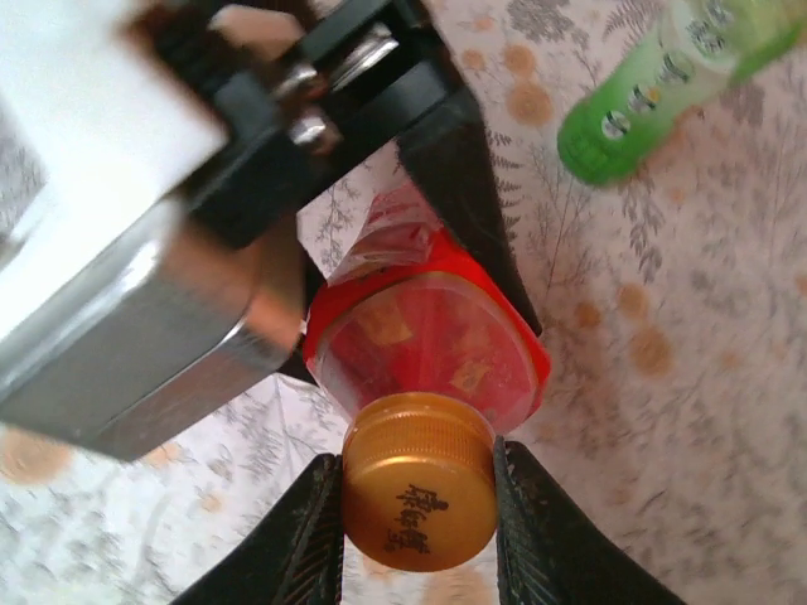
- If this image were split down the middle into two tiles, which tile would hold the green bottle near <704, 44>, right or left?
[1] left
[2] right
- 2
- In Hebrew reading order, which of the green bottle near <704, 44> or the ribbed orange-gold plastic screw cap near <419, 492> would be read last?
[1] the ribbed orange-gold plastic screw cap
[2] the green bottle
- 1
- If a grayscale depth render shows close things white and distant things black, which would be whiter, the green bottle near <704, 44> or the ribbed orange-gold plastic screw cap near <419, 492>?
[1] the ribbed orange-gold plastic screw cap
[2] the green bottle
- 1
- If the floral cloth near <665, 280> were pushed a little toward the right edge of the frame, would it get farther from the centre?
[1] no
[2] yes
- 2
